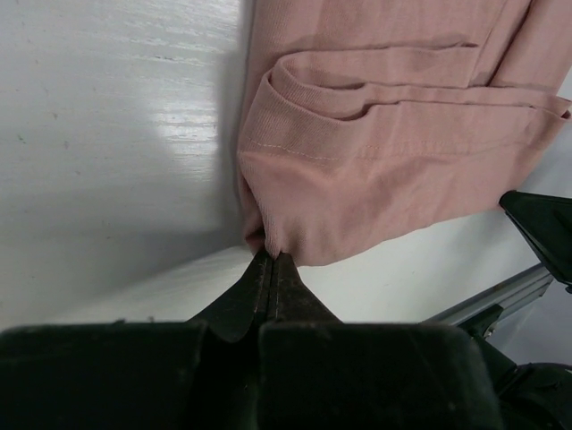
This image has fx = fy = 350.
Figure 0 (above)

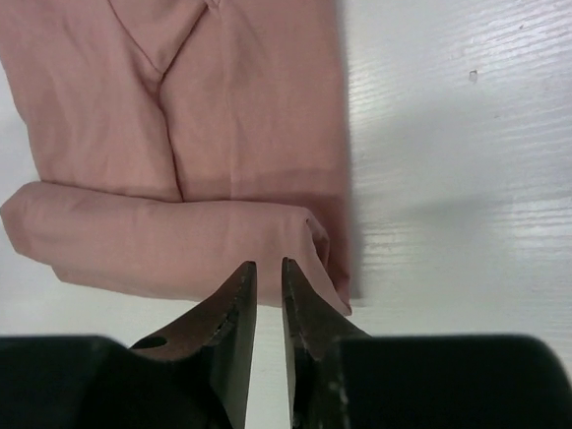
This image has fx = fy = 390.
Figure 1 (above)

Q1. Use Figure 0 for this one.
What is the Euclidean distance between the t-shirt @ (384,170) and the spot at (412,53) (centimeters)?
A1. 5.3

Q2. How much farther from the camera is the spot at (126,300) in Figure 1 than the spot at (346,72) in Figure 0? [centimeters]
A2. 16.6

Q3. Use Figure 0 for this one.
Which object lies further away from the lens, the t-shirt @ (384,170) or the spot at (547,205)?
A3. spot at (547,205)

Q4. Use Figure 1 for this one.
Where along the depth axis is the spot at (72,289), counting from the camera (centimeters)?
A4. 32.4

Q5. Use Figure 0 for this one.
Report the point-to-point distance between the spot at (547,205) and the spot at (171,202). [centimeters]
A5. 27.3

